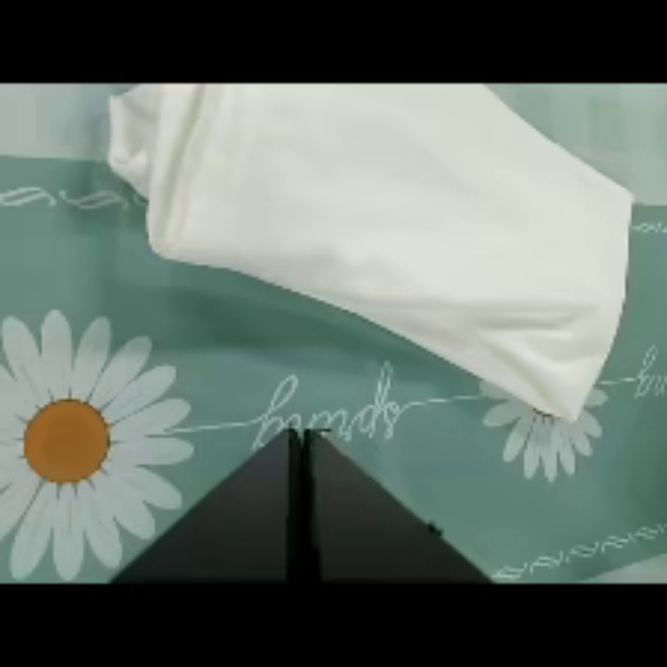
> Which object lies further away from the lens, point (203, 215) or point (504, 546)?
Point (504, 546) is farther.
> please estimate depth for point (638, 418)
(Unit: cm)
It's about 52.6 cm away.
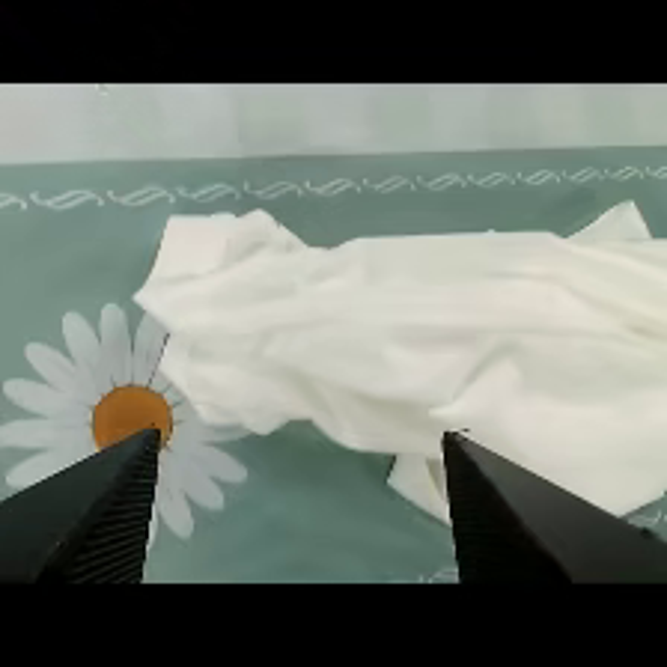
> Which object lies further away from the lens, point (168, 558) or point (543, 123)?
Point (543, 123) is farther.
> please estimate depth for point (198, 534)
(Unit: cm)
It's about 34.5 cm away.
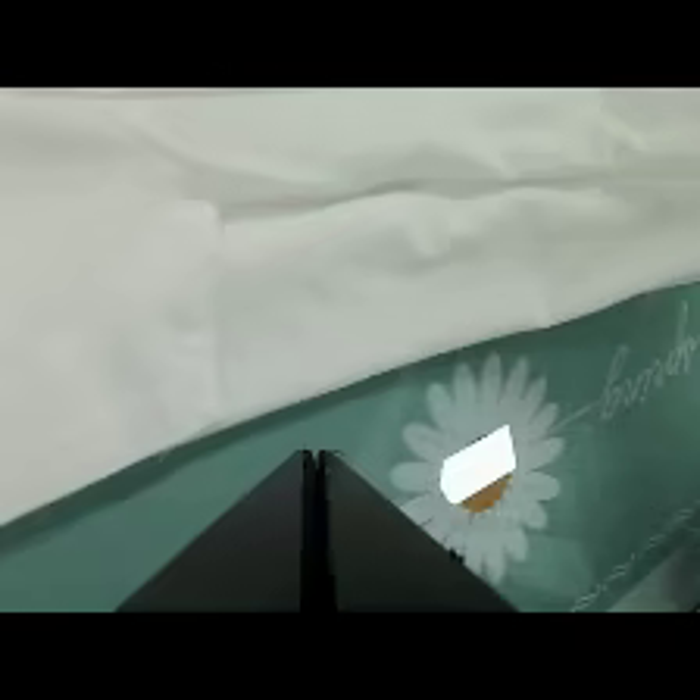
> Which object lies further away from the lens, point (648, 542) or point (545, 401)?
Point (648, 542) is farther.
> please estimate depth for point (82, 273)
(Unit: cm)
It's about 25.6 cm away.
